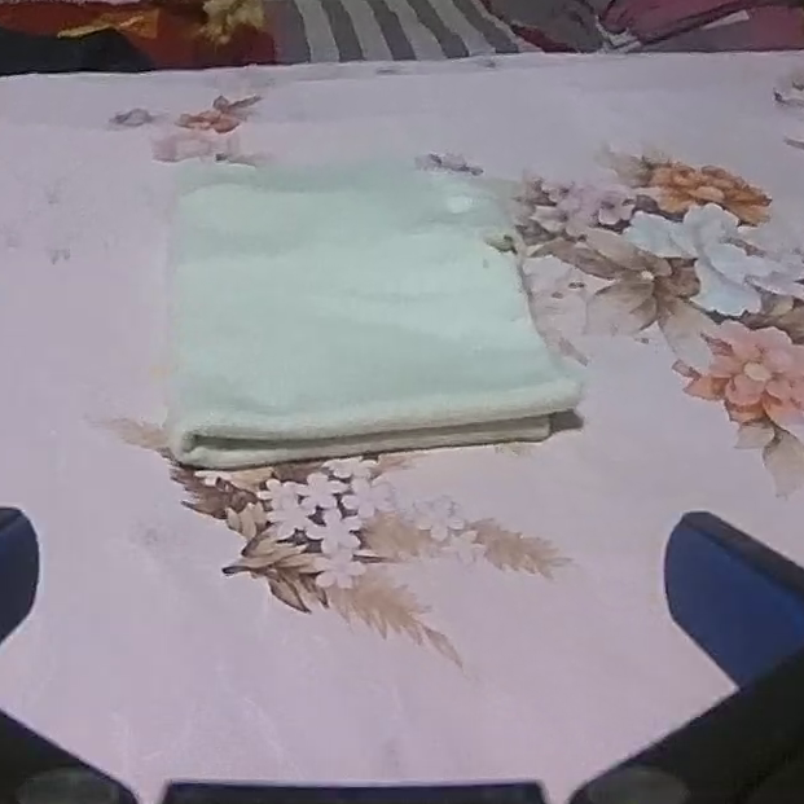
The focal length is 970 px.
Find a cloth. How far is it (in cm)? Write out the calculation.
Position in the image: (354, 308)
Opposite edges: (172, 317), (530, 317)
Apparent span = 530 - 172 = 358 px
Real span ≈ 18.2 cm
Distance from the camera = focal length × real span / apparent span = 970 × 18.2 / 358 = 49.3 cm
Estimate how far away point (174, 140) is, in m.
0.736
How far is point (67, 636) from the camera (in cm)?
33.3
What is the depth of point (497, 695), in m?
0.312
